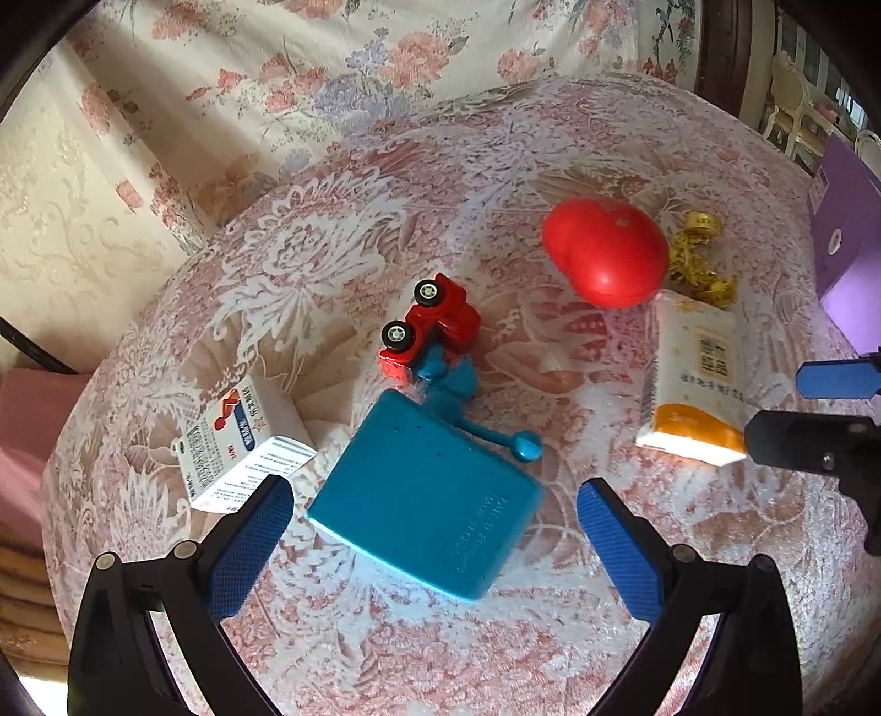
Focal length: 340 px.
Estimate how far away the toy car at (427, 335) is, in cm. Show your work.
True size ≈ 5.3 cm
Edge pixels: (395, 378), (463, 289)
Size in pixels = √((463 − 395)² + (378 − 289)²) = 112 px
Depth = focal length × true size ÷ size in pixels = 340 × 5.3 ÷ 112 = 16.1 cm
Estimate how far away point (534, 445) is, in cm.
12.5
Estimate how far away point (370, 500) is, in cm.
10.2
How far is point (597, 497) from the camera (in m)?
0.092
